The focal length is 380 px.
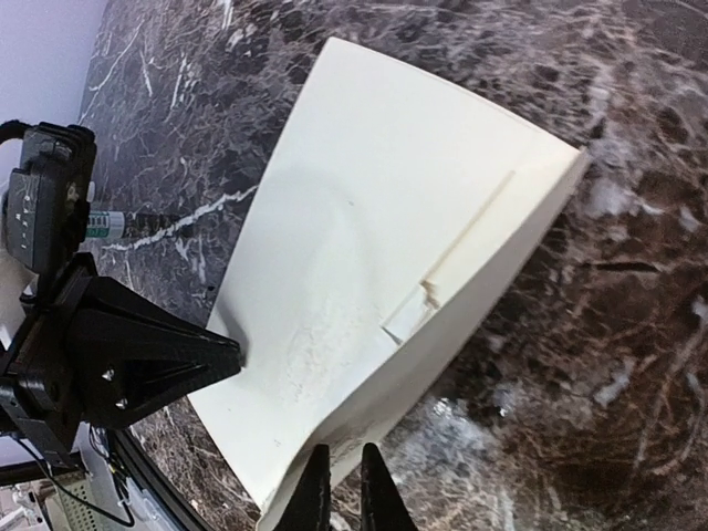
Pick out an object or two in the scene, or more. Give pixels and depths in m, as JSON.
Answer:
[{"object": "dark marble table", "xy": [620, 366], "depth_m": 0.080}, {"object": "cream envelope", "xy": [354, 232], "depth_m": 0.134}, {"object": "small bottle", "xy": [106, 225], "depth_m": 0.281}]

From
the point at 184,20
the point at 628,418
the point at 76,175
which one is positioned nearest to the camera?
the point at 628,418

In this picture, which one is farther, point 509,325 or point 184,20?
point 184,20

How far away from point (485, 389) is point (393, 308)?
4.0cm

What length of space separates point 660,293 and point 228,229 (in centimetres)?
18.1

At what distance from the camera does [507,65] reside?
0.318ft

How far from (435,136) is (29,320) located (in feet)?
0.593

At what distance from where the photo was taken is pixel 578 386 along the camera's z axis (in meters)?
0.088

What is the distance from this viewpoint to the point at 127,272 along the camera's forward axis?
0.290m

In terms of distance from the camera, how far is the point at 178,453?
24.3 cm

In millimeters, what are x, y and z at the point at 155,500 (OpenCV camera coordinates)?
(-187, 232, 294)

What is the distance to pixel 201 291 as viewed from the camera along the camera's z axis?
20.5cm

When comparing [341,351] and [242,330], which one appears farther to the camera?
[242,330]

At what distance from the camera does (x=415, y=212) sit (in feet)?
0.387

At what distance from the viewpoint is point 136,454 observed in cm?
31.5

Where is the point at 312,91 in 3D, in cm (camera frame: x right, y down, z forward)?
(-1.3, -7.3, 14.7)

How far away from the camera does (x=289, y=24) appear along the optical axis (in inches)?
6.18

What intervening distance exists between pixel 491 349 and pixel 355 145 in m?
0.084
